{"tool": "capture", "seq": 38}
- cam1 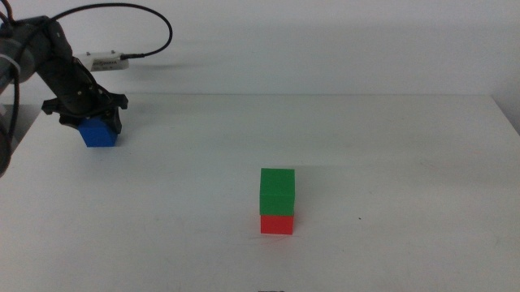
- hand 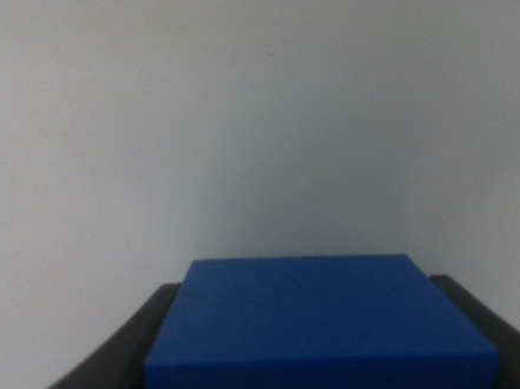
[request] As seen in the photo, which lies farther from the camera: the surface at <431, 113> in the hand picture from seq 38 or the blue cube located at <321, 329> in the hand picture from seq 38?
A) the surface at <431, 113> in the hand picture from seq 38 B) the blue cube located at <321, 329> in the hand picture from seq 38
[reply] A
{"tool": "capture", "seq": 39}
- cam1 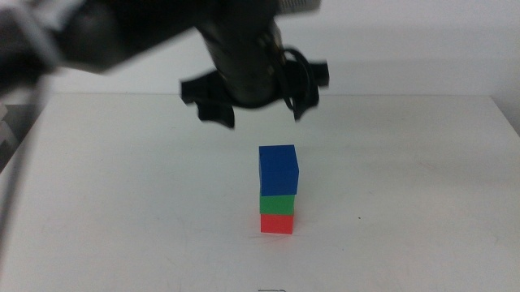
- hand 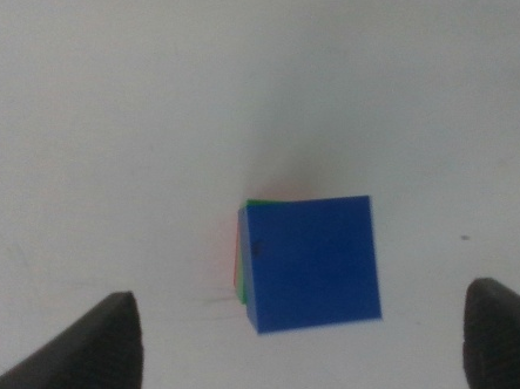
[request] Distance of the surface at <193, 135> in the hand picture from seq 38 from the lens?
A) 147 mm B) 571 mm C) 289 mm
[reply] A
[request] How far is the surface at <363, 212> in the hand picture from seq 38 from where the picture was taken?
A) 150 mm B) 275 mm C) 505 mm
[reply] A
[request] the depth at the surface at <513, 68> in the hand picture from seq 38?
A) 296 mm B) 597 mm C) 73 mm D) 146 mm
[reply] D
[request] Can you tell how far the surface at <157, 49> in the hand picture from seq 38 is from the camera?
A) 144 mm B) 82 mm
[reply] A
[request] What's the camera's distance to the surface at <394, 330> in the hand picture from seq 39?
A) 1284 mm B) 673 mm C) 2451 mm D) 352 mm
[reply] D
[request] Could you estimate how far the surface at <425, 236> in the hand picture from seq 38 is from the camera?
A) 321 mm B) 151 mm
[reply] B
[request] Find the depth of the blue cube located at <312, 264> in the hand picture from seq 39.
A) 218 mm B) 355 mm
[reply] A
